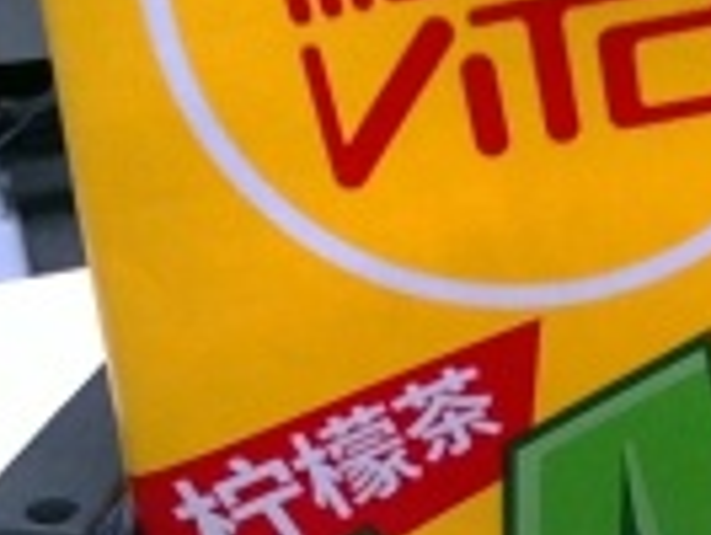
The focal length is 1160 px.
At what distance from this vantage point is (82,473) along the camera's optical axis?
8.3 centimetres

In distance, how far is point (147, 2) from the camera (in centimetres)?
6.5

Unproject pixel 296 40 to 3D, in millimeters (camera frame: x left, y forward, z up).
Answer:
(3, 65, 12)

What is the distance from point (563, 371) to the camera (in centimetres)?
6.8

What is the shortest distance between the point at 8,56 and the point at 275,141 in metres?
1.70

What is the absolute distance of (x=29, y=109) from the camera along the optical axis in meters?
1.97

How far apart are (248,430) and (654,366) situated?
25mm

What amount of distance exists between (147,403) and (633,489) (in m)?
0.03

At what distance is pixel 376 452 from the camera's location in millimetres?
71

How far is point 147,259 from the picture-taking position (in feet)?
0.23

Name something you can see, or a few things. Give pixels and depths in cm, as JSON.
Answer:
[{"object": "yellow lemon-tea carton", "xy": [660, 371], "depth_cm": 6.7}]

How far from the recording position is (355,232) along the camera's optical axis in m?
0.07

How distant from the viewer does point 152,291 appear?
7.0cm

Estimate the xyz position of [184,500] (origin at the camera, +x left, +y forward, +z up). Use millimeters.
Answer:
(11, 74, -15)
